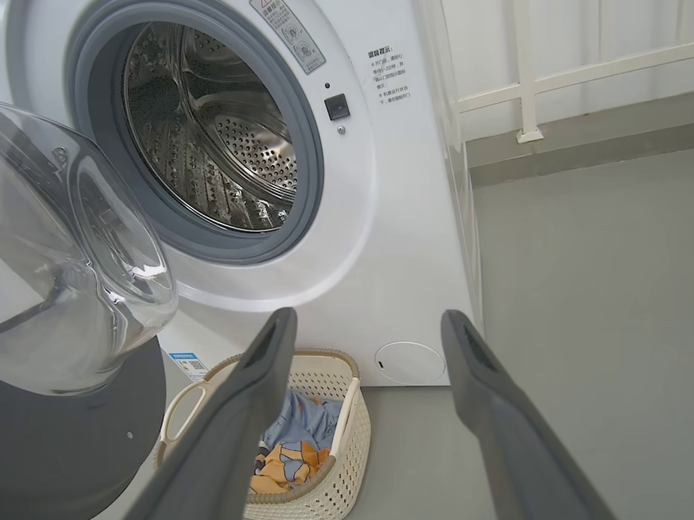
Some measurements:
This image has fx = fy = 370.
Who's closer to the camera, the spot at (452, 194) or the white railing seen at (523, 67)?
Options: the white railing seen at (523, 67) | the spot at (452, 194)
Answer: the spot at (452, 194)
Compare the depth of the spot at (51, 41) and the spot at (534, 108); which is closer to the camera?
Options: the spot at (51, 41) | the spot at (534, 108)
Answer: the spot at (51, 41)
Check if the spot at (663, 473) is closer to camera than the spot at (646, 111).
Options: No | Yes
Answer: Yes
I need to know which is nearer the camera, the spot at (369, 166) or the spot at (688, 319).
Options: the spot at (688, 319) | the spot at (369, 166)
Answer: the spot at (369, 166)
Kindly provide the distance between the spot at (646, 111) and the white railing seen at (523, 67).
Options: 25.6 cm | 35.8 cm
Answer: 35.8 cm
